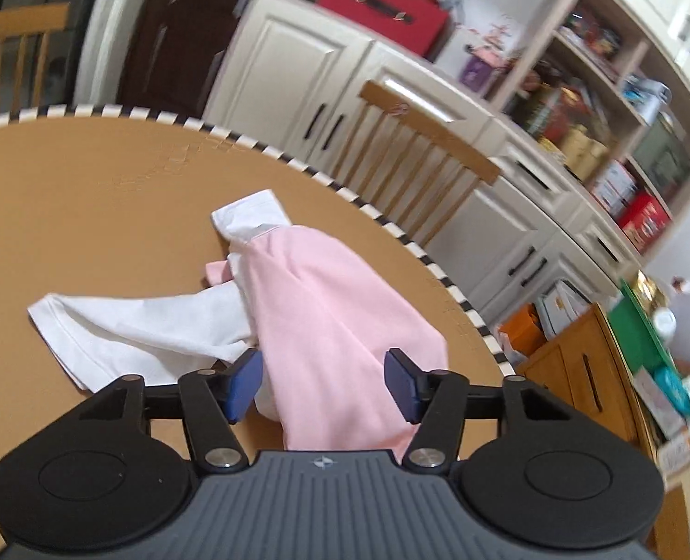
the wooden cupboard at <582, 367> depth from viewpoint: 72 cm.
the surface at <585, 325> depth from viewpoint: 78 cm.
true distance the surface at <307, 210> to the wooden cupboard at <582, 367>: 78 cm.
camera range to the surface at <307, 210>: 50 cm.
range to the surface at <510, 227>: 109 cm.
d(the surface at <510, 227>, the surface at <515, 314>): 30 cm.
